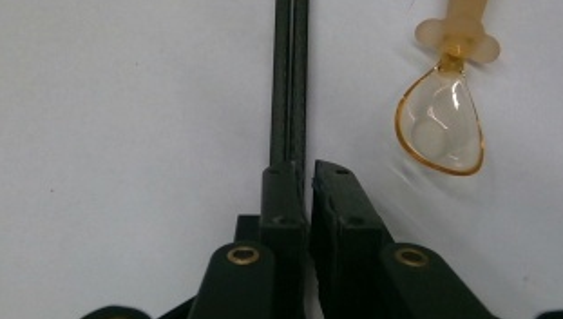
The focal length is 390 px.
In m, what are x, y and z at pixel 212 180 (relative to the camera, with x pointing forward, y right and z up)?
(0.123, -0.022, -0.007)

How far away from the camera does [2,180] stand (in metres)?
0.122

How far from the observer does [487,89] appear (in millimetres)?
134

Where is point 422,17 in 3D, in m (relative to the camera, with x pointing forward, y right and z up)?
(0.145, 0.051, 0.051)

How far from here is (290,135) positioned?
0.408ft

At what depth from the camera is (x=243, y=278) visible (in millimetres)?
64

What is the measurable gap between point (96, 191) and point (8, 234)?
29mm

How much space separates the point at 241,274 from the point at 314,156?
0.059 meters

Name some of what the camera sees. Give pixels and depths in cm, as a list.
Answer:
- amber plastic spoon (440, 127): 12.7 cm

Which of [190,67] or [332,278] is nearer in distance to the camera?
[332,278]

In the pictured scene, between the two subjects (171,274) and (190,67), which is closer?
(171,274)

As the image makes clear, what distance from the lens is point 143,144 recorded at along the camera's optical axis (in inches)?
5.00

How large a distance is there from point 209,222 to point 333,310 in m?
0.053

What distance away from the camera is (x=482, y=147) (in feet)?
0.407

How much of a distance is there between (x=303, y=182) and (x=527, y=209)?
70 millimetres

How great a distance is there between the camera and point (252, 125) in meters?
0.129

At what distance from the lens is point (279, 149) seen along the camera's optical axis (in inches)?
4.74

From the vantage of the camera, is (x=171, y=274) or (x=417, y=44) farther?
(x=417, y=44)
